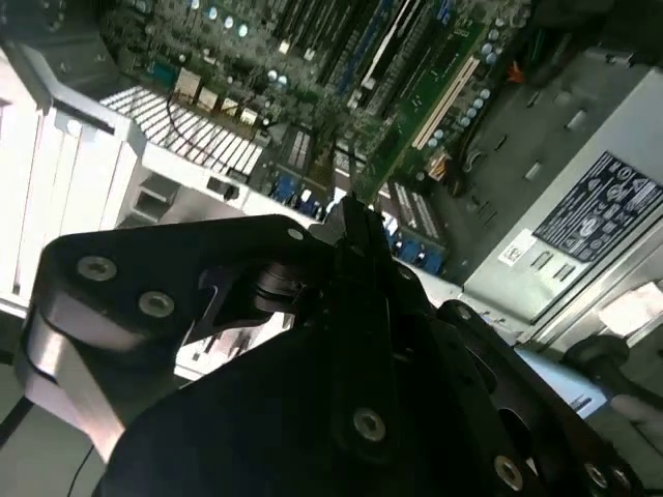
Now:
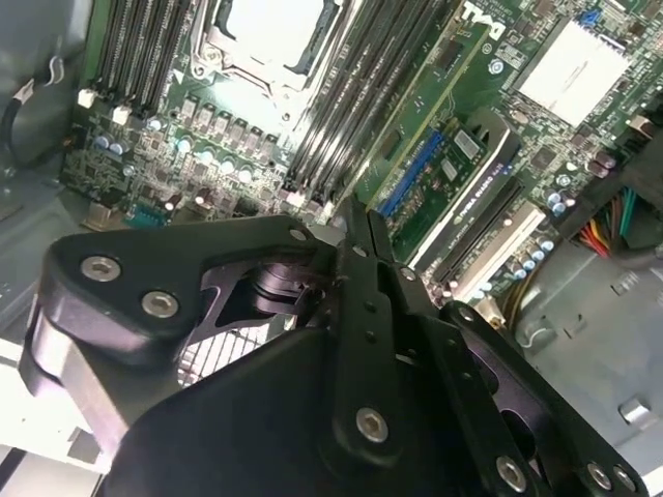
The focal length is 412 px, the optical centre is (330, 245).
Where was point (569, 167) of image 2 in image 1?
[497, 23]
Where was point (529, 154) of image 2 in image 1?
[466, 11]
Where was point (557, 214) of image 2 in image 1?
[491, 65]
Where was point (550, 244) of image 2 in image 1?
[487, 92]
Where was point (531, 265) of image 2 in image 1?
[473, 113]
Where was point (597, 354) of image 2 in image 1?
[513, 152]
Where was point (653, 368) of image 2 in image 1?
[546, 140]
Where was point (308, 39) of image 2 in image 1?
out of view
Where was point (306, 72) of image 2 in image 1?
out of view
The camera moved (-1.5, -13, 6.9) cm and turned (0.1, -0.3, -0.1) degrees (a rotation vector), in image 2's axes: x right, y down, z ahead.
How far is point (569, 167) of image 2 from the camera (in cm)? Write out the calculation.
Match in image 1: (497, 23)
Lens distortion: small
With the camera's turn undone = (497, 23) rotated by (-0.1, 0.3, 0.1) degrees = (500, 24)
Parallax in y = 24 - 167 = -143 px
Pixels from centre = 24 - 245 = -221 px
Depth = (focal length * move down - pixels from centre * move ahead) / parallax = (412 * (-13) - (-221) * 6.9) / (-143) = (-5356 - (-1524.9)) / (-143) = -3831.1 / (-143) = 26.8 cm
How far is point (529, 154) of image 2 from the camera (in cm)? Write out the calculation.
Match in image 1: (466, 11)
Lens distortion: small
With the camera's turn undone = (466, 11) rotated by (-0.1, 0.3, 0.1) degrees = (469, 12)
Parallax in y = 12 - 154 = -142 px
Pixels from centre = 12 - 245 = -233 px
Depth = (focal length * move down - pixels from centre * move ahead) / parallax = (412 * (-13) - (-233) * 6.9) / (-142) = (-5356 - (-1607.7)) / (-142) = -3748.3 / (-142) = 26.4 cm
